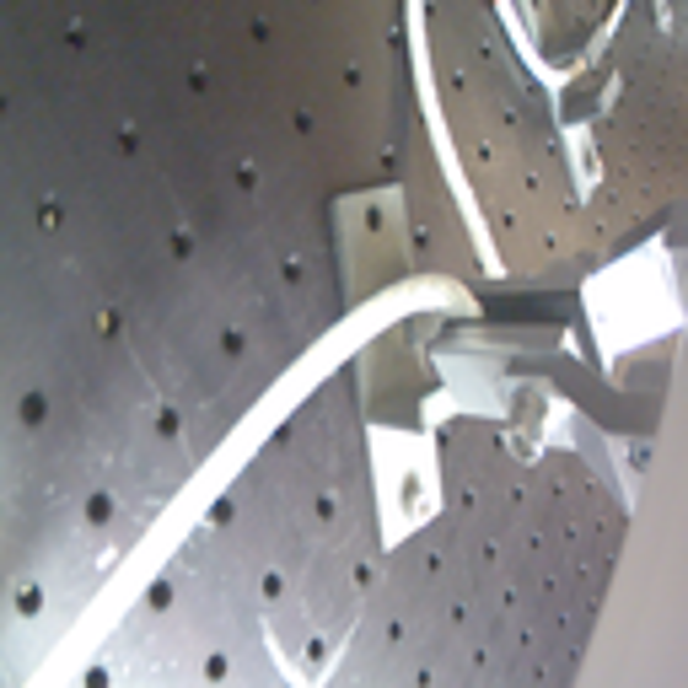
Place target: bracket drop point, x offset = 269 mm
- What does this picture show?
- It shows white cabling and metal brackets on a dark surface full of evenly spaced holes.
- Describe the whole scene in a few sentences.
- A dark metal surface covered in a regular grid of holes fills most of the view. A thick white cable curves from the lower left to a metal bracket assembly near the middle, and another white cable comes down from the top. More metal hardware appears at the upper right, and a plain pale grey surface fills the lower right corner.
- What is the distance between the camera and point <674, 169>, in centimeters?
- 37.4 cm
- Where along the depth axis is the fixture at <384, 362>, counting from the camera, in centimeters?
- 18.5 cm
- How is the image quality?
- Soft and blurry, with some overexposed highlights.
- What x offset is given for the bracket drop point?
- The x offset given is 269 mm.
